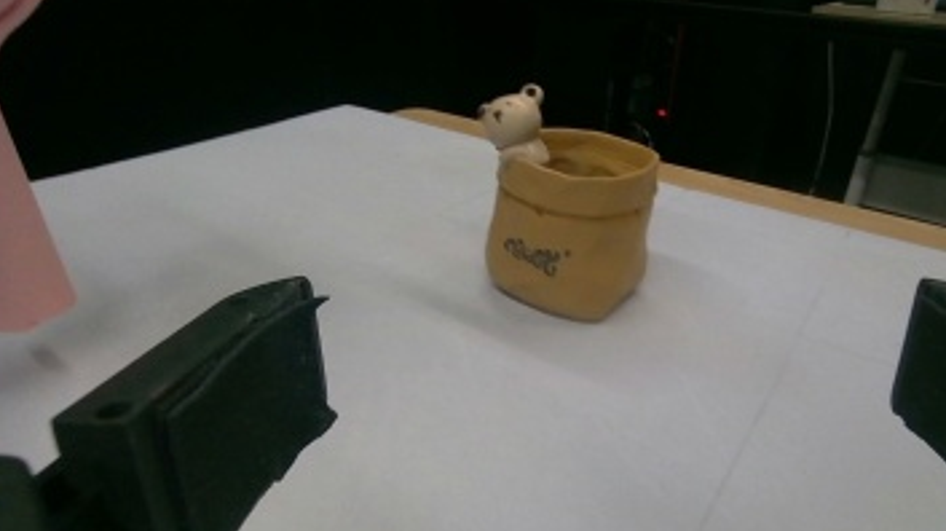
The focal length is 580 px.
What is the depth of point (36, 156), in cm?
98.6
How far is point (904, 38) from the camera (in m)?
0.945
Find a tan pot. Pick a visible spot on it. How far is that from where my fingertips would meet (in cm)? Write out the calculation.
Where the fingertips would meet: at (605, 315), depth: about 11.2 cm
Tan pot: at (566, 248), depth: about 27.3 cm
Ahead = object depth - fingertip depth = 27.3 - 11.2 = 16.1 cm
Right of the fingertips: about -0.5 cm
Down from the fingertips: about -2.2 cm
Distance = sqrt(ahead^2 + right^2 + down^2) = sqrt(16.1^2 + (-0.5)^2 + (-2.2)^2) = 16.3 cm
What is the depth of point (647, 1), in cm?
113.9
